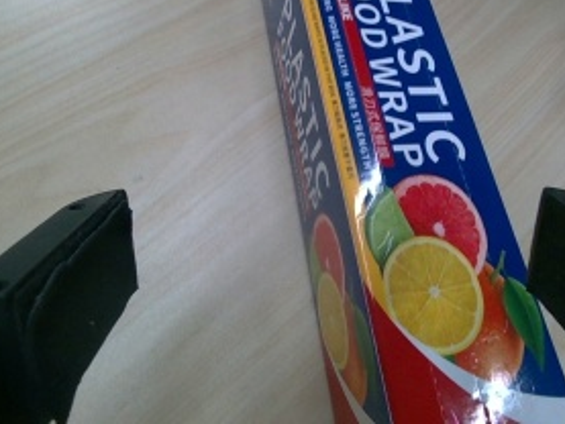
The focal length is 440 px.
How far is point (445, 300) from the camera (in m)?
0.121
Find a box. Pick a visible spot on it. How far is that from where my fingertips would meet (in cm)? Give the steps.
Where the fingertips would meet: pixel (325, 209), depth ~ 11.4 cm
Box: pixel (439, 351), depth ~ 11.5 cm
Ahead = object depth - fingertip depth = 11.5 - 11.4 = 0.1 cm
Right of the fingertips ~ 3.0 cm
Down from the fingertips ~ 3.7 cm
Distance = sqrt(ahead**2 + right**2 + down**2) = sqrt(0.1**2 + 3.0**2 + 3.7**2) = 4.8 cm
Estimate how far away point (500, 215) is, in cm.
13.5
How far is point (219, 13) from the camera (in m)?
0.214
